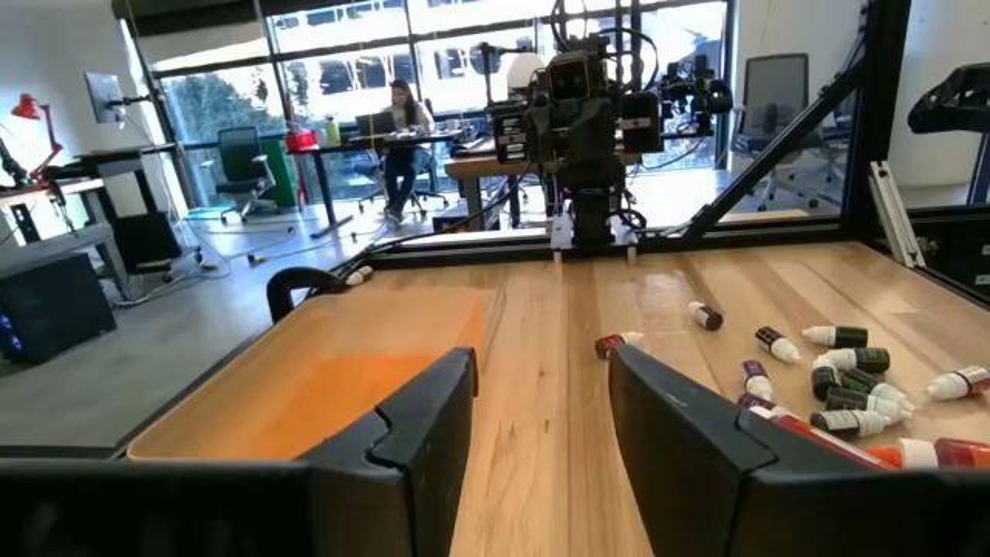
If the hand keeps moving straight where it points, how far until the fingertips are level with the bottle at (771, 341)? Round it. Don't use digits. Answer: thirty centimetres
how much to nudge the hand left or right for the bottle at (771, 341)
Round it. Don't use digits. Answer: right: twenty-three centimetres
